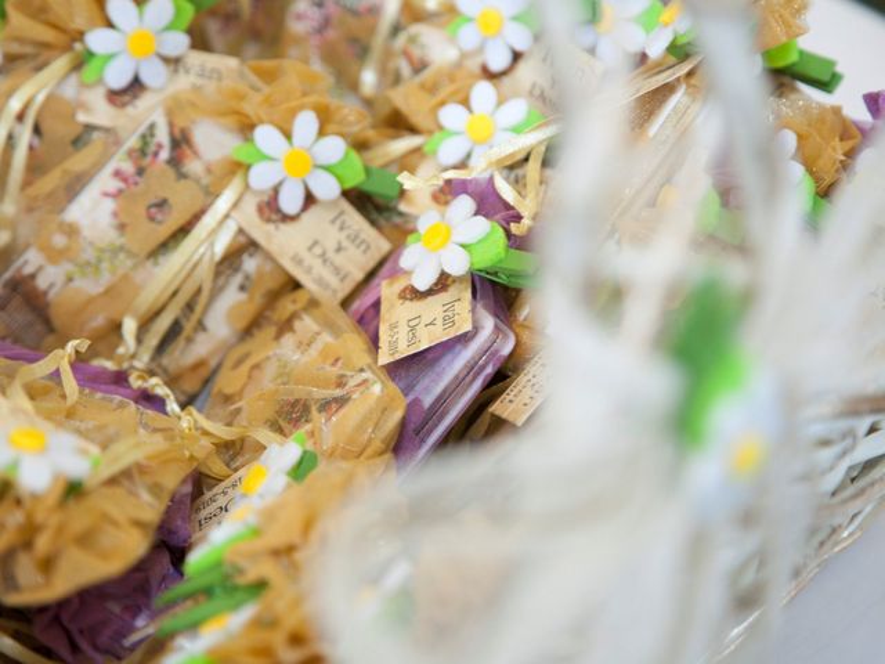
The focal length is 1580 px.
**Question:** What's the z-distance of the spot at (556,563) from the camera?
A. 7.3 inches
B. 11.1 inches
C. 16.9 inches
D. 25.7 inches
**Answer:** B

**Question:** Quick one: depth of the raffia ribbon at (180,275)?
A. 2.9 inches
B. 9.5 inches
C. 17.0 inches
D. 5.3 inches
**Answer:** C

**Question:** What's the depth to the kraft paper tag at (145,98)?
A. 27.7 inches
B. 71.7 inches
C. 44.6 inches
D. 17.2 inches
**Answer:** D

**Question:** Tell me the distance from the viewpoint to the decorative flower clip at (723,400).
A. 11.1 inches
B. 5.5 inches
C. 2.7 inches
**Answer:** A

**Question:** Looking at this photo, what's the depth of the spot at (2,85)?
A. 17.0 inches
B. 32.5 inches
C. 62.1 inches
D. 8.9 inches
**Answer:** A

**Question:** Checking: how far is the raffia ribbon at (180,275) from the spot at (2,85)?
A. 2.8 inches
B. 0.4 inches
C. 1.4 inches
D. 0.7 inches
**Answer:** A

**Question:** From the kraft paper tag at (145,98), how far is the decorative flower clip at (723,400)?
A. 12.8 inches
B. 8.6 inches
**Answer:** B

